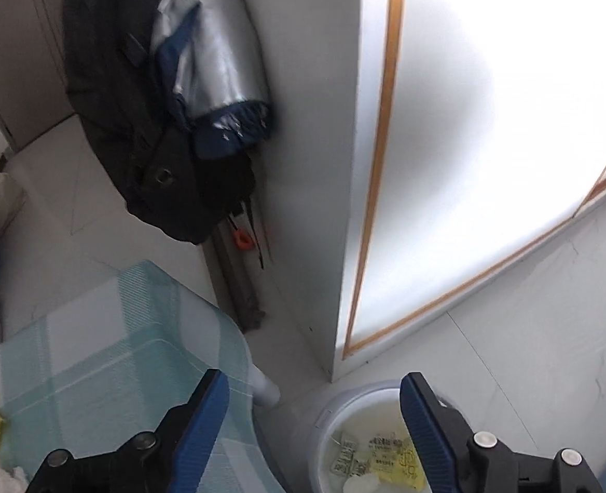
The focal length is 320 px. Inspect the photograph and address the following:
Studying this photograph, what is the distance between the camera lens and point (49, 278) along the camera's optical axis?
769 mm

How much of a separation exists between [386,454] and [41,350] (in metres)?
0.51

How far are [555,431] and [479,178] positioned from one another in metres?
0.58

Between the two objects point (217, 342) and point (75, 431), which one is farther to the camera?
point (217, 342)

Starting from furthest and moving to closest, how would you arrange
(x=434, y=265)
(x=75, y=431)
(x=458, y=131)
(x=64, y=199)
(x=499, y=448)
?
(x=64, y=199) → (x=434, y=265) → (x=458, y=131) → (x=75, y=431) → (x=499, y=448)

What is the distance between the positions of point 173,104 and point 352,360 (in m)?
0.45

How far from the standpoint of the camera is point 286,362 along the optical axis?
0.58 m

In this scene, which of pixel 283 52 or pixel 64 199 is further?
pixel 64 199

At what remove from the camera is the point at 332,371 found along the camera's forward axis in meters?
0.51

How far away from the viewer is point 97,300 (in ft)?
0.68

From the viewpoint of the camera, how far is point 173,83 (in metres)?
0.21

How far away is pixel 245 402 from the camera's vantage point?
0.32m

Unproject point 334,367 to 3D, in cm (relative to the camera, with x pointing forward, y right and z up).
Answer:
(48.9, 5.2, -19.4)

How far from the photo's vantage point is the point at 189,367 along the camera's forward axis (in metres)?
0.20

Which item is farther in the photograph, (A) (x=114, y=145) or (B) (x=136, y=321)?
(A) (x=114, y=145)

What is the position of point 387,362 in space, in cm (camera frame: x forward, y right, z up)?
(55.9, 16.0, -21.5)

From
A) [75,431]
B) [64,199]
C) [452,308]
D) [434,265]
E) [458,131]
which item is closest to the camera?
[75,431]

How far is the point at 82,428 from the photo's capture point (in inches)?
5.91

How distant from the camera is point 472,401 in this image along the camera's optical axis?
0.49 m

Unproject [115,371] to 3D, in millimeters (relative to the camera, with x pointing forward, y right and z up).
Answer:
(175, -126, -77)

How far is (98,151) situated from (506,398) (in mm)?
769

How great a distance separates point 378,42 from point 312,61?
0.05m

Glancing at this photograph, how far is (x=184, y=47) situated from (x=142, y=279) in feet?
0.58
